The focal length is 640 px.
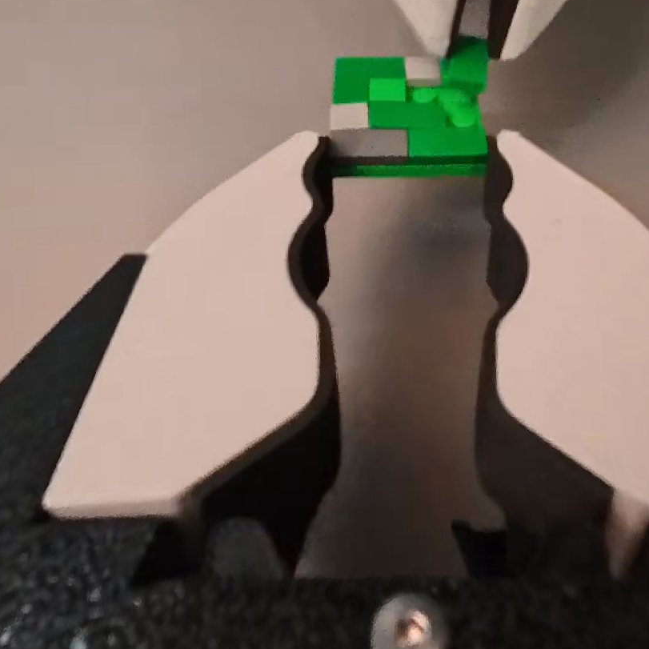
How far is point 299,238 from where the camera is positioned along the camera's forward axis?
9.7 centimetres

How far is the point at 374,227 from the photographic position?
17.5cm

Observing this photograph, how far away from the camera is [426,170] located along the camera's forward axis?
124mm

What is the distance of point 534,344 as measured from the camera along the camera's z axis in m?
0.079

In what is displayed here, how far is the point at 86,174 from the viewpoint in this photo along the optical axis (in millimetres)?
190

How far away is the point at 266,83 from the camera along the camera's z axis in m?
0.194

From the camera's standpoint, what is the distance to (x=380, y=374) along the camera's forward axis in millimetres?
163

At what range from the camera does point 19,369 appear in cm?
8.3
